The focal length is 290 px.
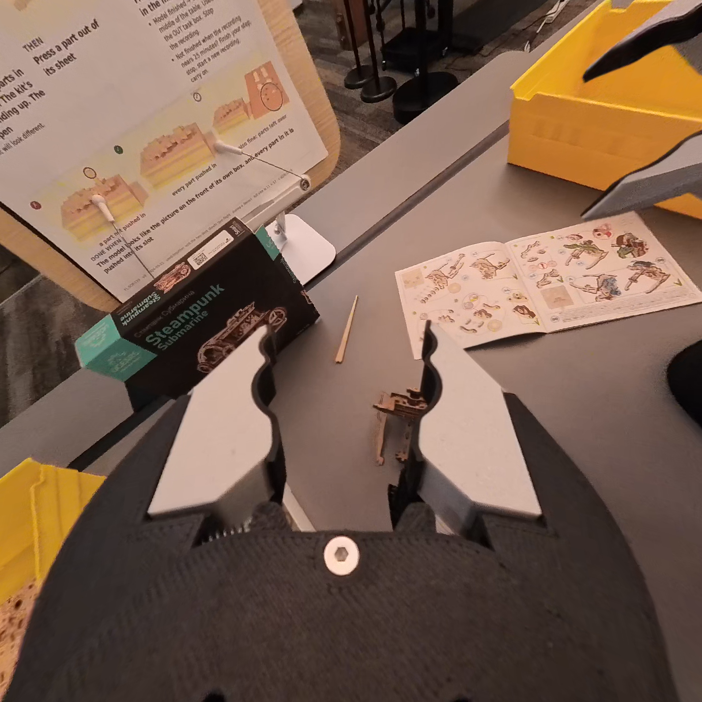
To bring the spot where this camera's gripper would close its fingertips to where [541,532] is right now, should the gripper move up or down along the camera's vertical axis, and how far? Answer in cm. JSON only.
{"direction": "down", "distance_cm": 4.9}

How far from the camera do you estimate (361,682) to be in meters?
0.04

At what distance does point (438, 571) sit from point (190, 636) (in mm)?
38

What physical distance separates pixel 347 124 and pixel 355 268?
199.4cm

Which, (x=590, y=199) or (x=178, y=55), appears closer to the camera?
(x=178, y=55)

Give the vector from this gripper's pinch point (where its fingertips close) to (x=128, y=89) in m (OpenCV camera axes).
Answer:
(-0.188, -0.208, 0.098)

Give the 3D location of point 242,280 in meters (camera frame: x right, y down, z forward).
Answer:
(-0.108, -0.071, 0.296)

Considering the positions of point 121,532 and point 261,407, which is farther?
point 261,407

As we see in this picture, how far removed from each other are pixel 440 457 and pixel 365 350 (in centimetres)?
31.2

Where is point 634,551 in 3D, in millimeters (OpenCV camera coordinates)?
(232, 164, 241)

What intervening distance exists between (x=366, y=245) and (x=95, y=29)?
0.33m

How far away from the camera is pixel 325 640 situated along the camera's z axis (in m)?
0.04

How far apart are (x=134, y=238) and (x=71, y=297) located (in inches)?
89.86

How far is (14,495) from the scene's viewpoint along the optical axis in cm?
32.2

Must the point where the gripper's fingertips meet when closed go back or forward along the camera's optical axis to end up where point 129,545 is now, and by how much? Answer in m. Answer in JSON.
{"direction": "back", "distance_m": 0.097}

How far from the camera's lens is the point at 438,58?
6.384 ft

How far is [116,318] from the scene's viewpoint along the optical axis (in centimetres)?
26.5

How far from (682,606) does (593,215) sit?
0.29m

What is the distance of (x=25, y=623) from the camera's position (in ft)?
1.10

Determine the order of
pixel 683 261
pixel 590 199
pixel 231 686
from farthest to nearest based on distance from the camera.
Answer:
pixel 590 199
pixel 683 261
pixel 231 686

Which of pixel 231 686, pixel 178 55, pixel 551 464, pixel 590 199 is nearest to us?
pixel 231 686

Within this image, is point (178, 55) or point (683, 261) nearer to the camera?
point (178, 55)

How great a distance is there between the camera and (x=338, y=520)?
1.004 feet

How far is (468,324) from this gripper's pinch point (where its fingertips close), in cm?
24.7

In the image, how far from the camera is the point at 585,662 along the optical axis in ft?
0.13

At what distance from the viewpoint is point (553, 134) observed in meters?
0.38

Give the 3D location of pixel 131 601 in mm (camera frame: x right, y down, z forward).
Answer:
(-34, 39, 45)
